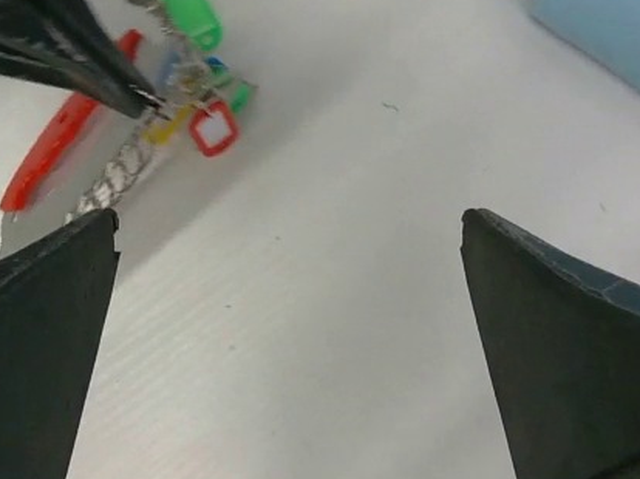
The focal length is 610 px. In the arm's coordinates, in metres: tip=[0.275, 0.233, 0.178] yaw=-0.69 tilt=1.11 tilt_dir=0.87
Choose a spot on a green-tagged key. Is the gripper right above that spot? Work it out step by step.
Green-tagged key: at (192, 14)
Going straight down, the gripper lands at: (285, 254)
Offset right in the picture ≈ -0.052 m
Offset up in the picture ≈ 0.131 m
Picture right, in the arm's axes = (cos(yaw), sin(yaw)) = (cos(-0.69), sin(-0.69)) = (0.771, -0.637)
Picture up, in the arm's axes = (-sin(yaw), cos(yaw)) = (0.637, 0.771)
Move = offset right × picture right + offset up × picture up = -0.052 × (0.771, -0.637) + 0.131 × (0.637, 0.771) = (0.043, 0.134) m
New position = tip + move = (0.275, 0.233) + (0.043, 0.134) = (0.318, 0.367) m
Length of the move = √(0.043² + 0.134²) = 0.141 m
Lined up (within 0.02 m)? 0.141 ≥ 0.02, so no
